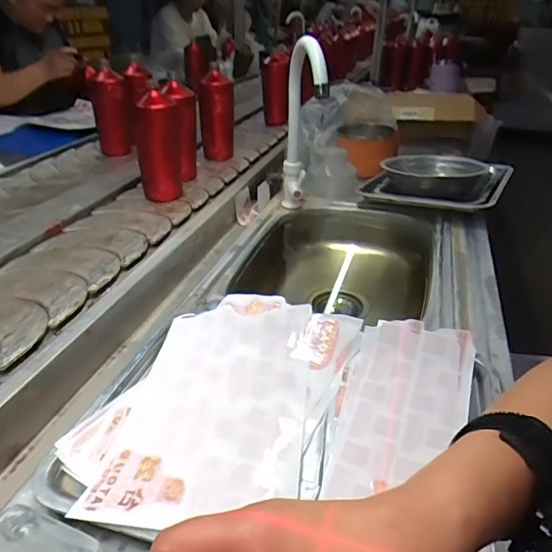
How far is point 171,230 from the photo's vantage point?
79.8cm

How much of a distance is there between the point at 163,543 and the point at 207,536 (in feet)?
0.072

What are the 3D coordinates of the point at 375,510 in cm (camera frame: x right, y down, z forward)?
(4.5, 10.5, 21.0)

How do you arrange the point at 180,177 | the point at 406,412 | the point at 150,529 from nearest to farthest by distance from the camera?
the point at 150,529 < the point at 406,412 < the point at 180,177

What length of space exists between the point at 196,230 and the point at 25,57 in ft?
4.339

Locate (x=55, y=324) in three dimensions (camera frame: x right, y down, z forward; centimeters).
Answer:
(-26.9, 5.9, 56.8)

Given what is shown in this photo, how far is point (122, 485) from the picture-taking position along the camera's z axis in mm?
394

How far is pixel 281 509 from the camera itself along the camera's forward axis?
8.36 inches

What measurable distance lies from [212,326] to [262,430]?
168 millimetres

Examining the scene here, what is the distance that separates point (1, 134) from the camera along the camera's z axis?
4.640 ft

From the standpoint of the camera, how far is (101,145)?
118.8 centimetres

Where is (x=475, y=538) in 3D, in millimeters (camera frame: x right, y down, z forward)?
(89, 117, 208)

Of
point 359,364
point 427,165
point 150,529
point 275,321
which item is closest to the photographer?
point 150,529

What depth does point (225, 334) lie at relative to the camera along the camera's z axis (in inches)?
22.30

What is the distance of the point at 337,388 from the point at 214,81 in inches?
31.68

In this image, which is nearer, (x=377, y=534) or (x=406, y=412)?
(x=377, y=534)

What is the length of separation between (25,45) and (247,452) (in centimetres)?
173.7

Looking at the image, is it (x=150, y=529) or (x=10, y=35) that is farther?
(x=10, y=35)

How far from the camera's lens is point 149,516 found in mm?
361

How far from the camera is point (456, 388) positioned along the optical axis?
1.599 ft

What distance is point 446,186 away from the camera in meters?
0.872

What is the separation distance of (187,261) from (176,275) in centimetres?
4.0

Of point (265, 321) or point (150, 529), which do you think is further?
point (265, 321)
